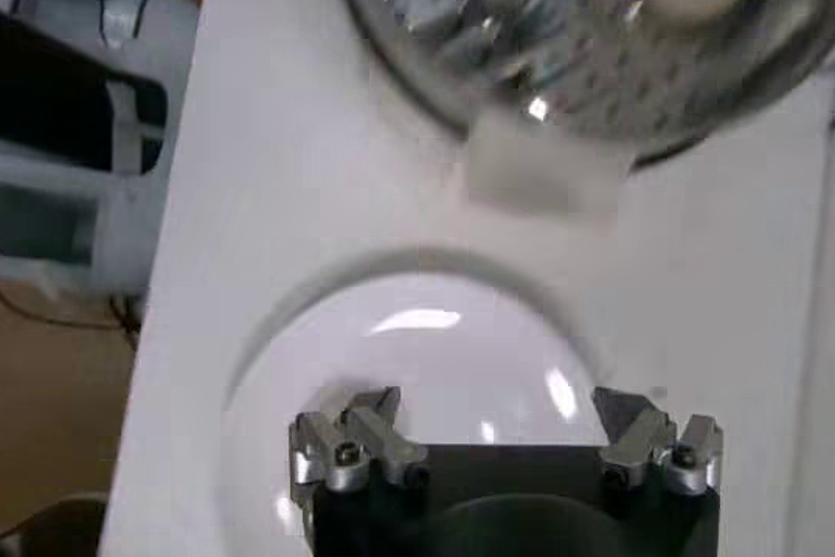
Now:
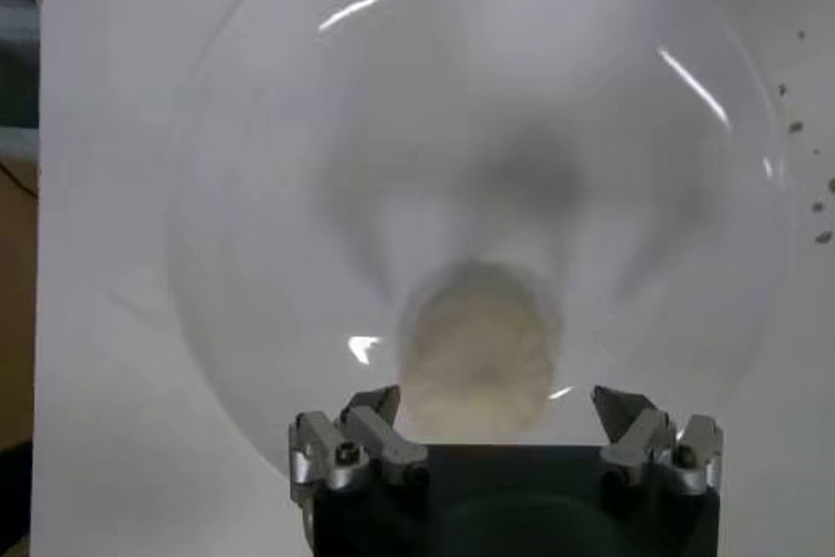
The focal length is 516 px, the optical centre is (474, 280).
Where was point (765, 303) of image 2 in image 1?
hidden
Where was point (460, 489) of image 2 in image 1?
on the gripper
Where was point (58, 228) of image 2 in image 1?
[132, 452]
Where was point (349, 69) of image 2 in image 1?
[344, 359]
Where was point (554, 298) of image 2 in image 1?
hidden
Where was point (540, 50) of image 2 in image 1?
[465, 351]
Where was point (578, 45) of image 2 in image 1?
[488, 350]
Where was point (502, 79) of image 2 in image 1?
[440, 367]
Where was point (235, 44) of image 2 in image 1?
[274, 350]
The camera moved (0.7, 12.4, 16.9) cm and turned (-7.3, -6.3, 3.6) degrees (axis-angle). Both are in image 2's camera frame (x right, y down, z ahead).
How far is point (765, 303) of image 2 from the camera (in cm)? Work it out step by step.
In image 1: hidden, so can't triangulate
Depth ~ 28.2 cm
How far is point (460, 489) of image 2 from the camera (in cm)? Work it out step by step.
In image 1: it moves with the camera, so can't triangulate
Depth ~ 14.4 cm
